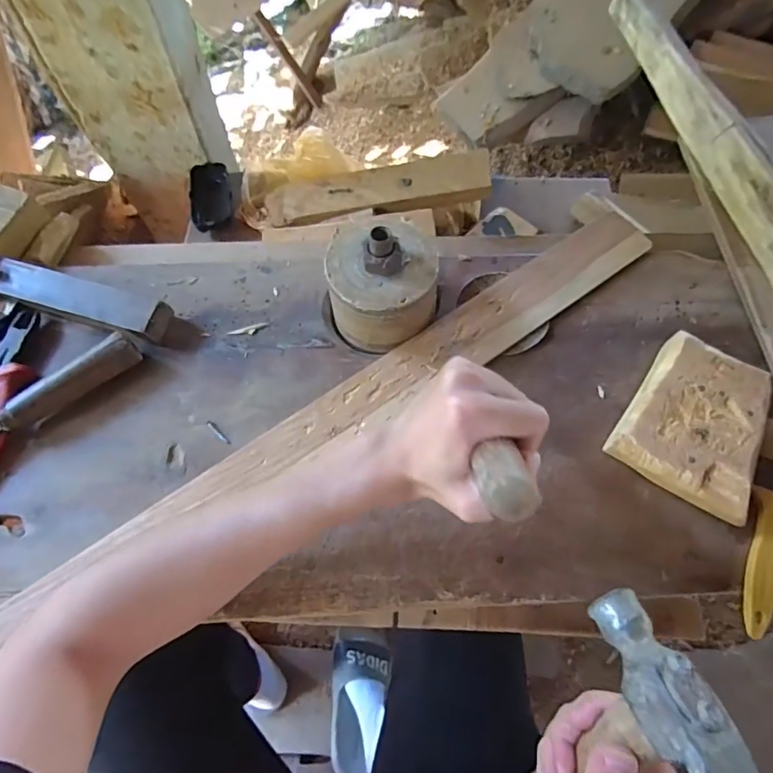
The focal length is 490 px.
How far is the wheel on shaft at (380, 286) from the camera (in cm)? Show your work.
Edges: (380, 221), (380, 353)
Actual size ≈ 12.2 cm
Apparent size = 353 - 221 = 132 px
Depth = focal length · actual size / apparent size = 490 · 12.2 / 132 = 45.3 cm
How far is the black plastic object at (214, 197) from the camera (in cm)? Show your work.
Edges: (206, 162), (213, 229)
Actual size ≈ 9.4 cm
Apparent size = √((213 - 206)² + (229 - 162)²) = 67 px
Depth = focal length · actual size / apparent size = 490 · 9.4 / 67 = 68.7 cm
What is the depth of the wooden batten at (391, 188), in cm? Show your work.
Edges: (265, 210), (490, 173)
Actual size ≈ 29.6 cm
Apparent size = √((490 - 265)² + (210 - 173)²) = 228 px
Depth = focal length · actual size / apparent size = 490 · 29.6 / 228 = 63.6 cm
